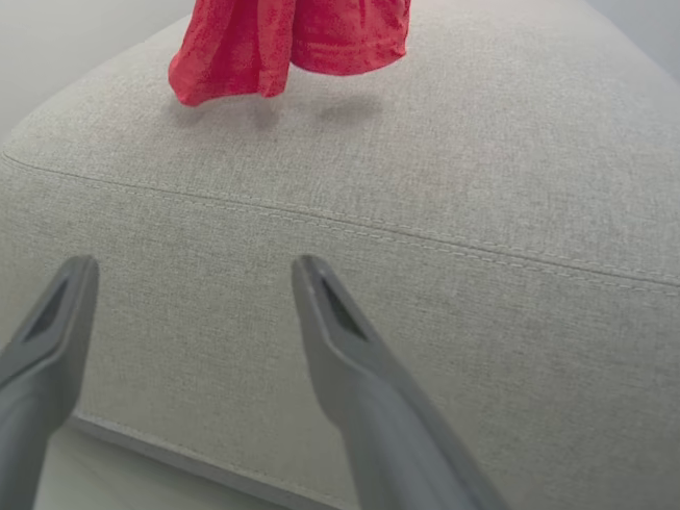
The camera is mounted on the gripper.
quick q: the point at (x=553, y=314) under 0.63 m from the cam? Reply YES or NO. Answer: YES
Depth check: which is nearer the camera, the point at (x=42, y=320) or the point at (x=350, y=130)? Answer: The point at (x=42, y=320)
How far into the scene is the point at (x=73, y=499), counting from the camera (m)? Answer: Approximately 0.458 m
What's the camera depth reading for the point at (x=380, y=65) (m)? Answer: Approximately 0.320 m
